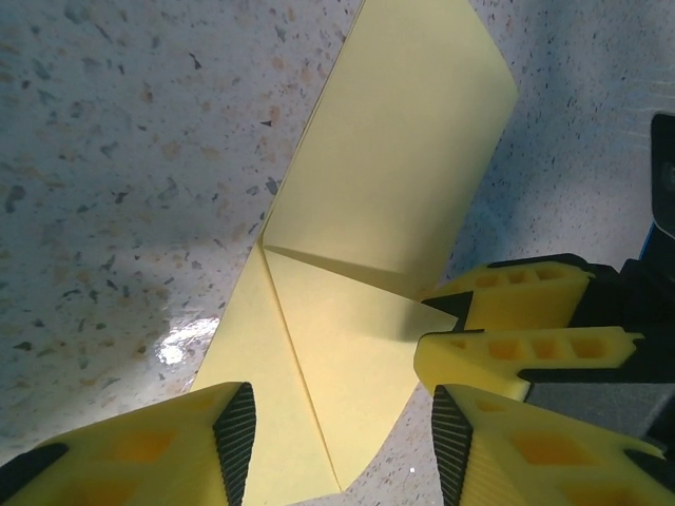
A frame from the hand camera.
- Say which is nearer to the lens: point (608, 442) or point (558, 288). Answer in a sentence.
- Of point (608, 442) and point (558, 288), nearest the camera position is point (608, 442).
- Measure how far point (608, 442) and point (249, 298) are from each other. Answer in a sentence.
- Measured point to point, point (608, 442) and point (249, 298) are 0.085 m apart.
- Give the depth of point (622, 170) relative to the camera. Answer in a sentence.
- By my estimate, point (622, 170) is 0.340 m from the camera.
- If you stretched a string from point (288, 416) straight to point (558, 288), how long would it be? Answer in a sentence.
- distance from point (288, 416) to point (558, 288) is roughly 0.110 m
- I'm trying to tell which is farther from the camera, point (288, 416) or point (184, 246). Answer in a sentence.
- Of point (288, 416) and point (184, 246), the one farther from the camera is point (288, 416).
- Point (249, 298) or point (53, 224), which one's closer? Answer in a sentence.
- Of point (53, 224) and point (249, 298), the one in front from the camera's view is point (53, 224).
